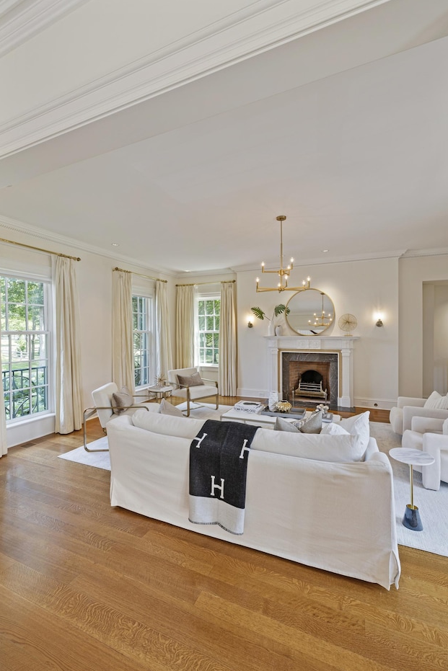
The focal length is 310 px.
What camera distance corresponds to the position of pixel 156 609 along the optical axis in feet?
5.66

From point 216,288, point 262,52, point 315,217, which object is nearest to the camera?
point 262,52

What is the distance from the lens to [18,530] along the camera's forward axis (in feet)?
7.96

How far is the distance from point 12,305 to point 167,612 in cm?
419

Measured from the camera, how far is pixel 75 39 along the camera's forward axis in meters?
1.38

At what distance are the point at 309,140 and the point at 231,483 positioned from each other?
263cm

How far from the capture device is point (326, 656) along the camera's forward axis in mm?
1467

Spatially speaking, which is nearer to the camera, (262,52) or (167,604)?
(262,52)

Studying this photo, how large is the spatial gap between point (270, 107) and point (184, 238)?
3042mm

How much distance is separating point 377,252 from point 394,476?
4.15 meters

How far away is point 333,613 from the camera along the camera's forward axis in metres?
1.69

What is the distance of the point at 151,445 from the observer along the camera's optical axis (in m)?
2.45

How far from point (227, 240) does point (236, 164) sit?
7.40 feet

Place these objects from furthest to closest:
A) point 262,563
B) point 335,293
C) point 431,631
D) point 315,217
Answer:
point 335,293
point 315,217
point 262,563
point 431,631

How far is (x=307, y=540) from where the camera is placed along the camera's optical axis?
202cm

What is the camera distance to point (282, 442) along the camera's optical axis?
2177 mm

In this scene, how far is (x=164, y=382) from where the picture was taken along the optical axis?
594cm

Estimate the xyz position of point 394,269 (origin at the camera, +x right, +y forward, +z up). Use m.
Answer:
(3.21, 5.76, 1.25)

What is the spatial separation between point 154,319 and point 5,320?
3.19 m

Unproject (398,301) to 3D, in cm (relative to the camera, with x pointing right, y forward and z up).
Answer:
(330, 578, 64)

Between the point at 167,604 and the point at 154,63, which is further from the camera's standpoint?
the point at 167,604

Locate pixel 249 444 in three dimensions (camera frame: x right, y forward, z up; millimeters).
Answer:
(187, 2218, -779)

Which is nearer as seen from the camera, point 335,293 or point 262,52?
point 262,52
